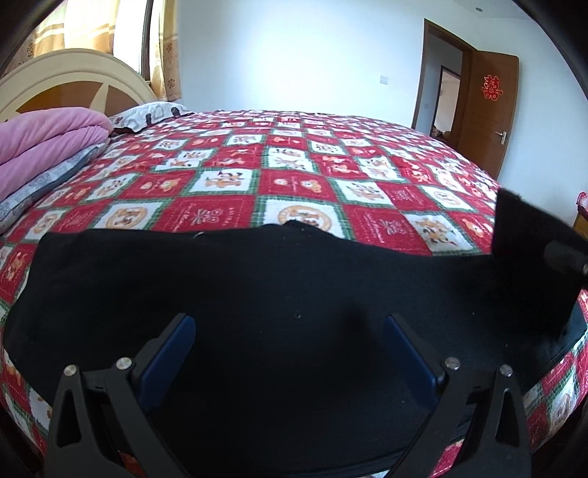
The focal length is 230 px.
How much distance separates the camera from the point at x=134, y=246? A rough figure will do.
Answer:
13 cm.
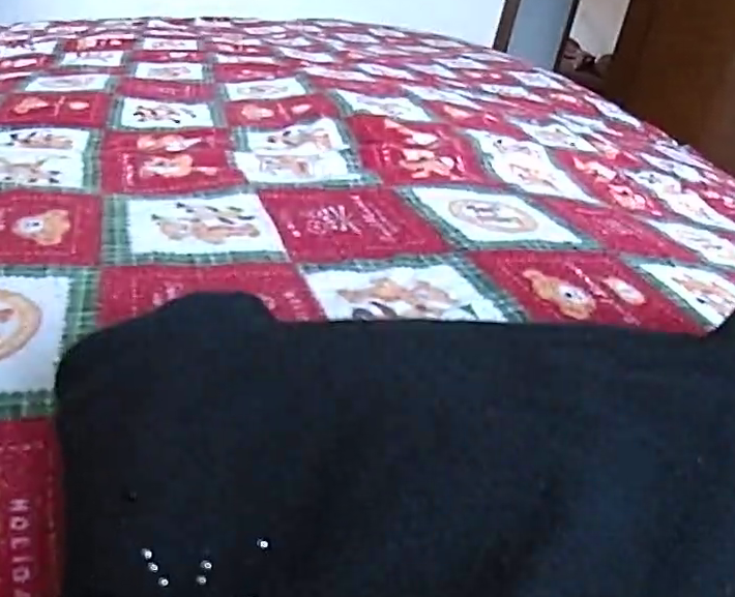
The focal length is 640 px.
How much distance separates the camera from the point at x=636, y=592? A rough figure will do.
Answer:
10 cm.
